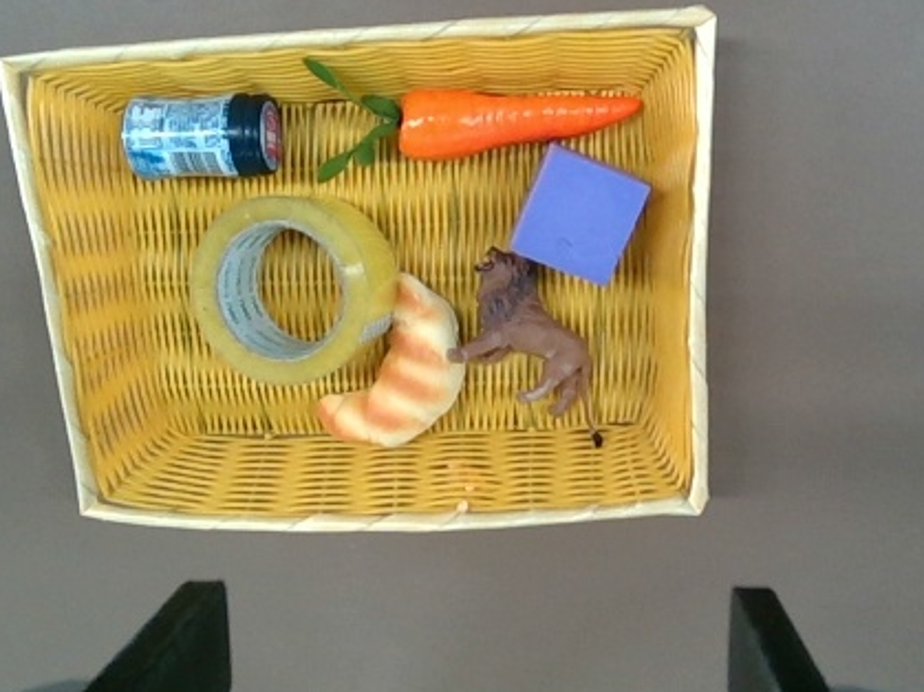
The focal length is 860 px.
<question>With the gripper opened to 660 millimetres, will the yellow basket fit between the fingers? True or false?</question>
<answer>True.</answer>
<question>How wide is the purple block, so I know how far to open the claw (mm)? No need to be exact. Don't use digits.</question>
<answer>Sixty millimetres.</answer>
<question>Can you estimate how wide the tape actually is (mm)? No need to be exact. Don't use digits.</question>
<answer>One hundred nineteen millimetres.</answer>
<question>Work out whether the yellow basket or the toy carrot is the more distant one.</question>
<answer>The yellow basket.</answer>
